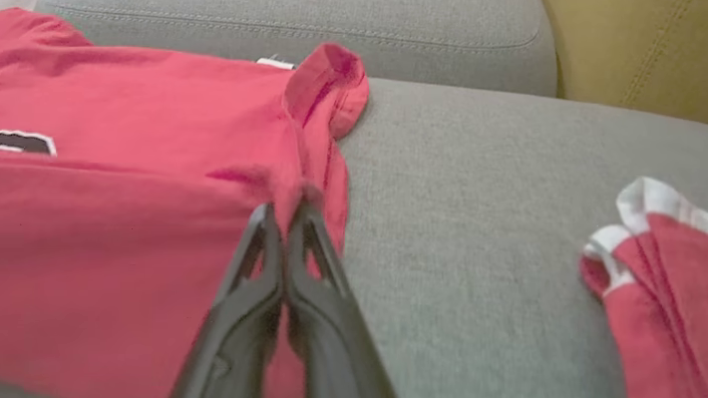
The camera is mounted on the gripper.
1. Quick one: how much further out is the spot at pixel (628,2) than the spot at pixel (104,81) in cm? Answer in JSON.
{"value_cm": 15.5}
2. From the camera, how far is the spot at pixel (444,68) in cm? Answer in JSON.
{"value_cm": 45.0}
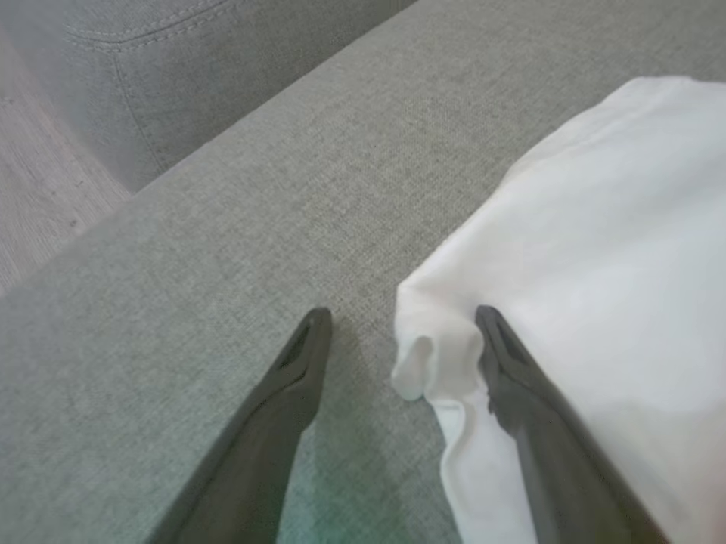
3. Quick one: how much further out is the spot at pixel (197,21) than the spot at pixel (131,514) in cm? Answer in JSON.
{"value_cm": 13.8}
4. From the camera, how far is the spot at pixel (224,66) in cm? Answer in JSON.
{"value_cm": 25.0}
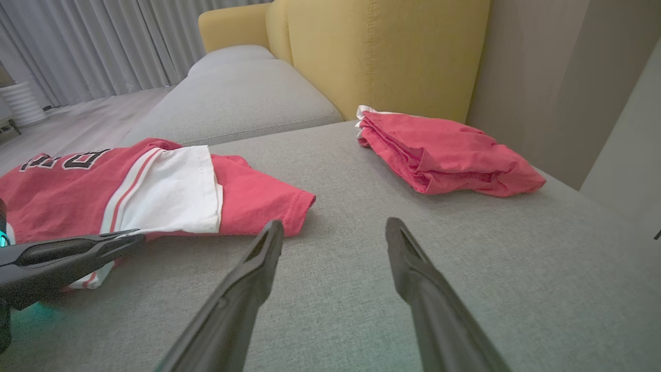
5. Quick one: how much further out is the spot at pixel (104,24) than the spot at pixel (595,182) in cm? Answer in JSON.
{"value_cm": 189.8}
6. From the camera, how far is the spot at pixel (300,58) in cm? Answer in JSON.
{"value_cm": 115.9}
